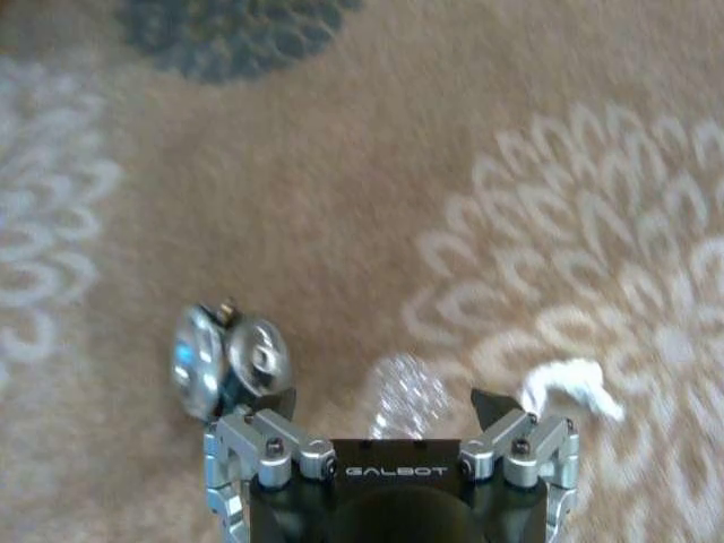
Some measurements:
**Report the depth value at the bottle at (405, 390). Use mm. Use a full sentence.**
Judging by eye, the bottle at (405, 390) is 299 millimeters from the camera.

**Report the depth value at the spot at pixel (122, 61). Use mm. Use a full sentence.**
Judging by eye, the spot at pixel (122, 61) is 470 millimeters from the camera.

**Report the depth value at the spot at pixel (164, 234). Use mm. Use a full sentence.**
Judging by eye, the spot at pixel (164, 234) is 368 millimeters from the camera.

**Report the depth value at the spot at pixel (120, 327). Use mm. Use a full sentence.**
Judging by eye, the spot at pixel (120, 327) is 333 millimeters from the camera.

